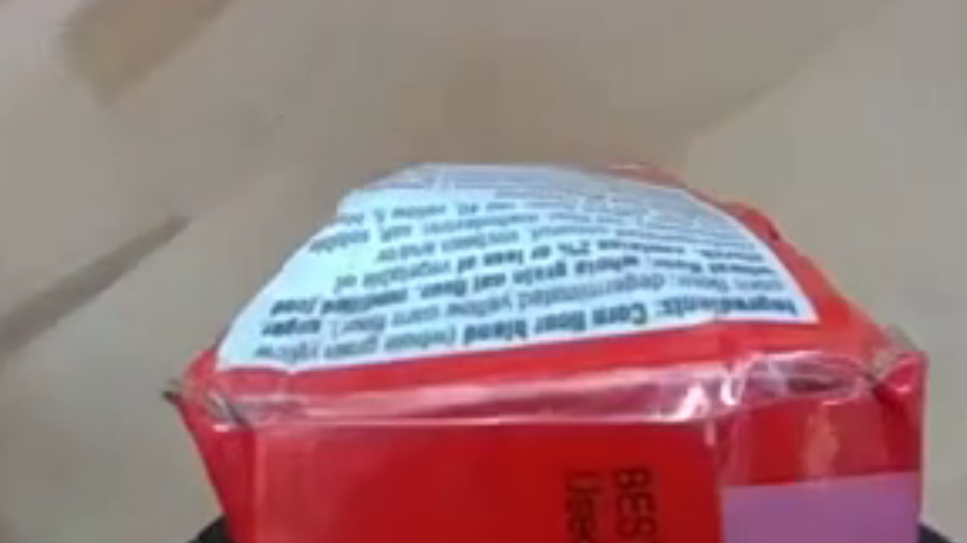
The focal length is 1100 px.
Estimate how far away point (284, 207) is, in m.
0.208
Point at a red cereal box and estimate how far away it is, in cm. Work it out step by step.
Location: (554, 413)
Edges: (227, 514), (918, 514)
Span in the image = 918 − 227 = 691 px
Actual span ≈ 3.9 cm
Distance = focal length × actual span / span in the image = 1100 × 3.9 / 691 = 6.2 cm
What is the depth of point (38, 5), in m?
0.200
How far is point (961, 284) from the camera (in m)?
0.214
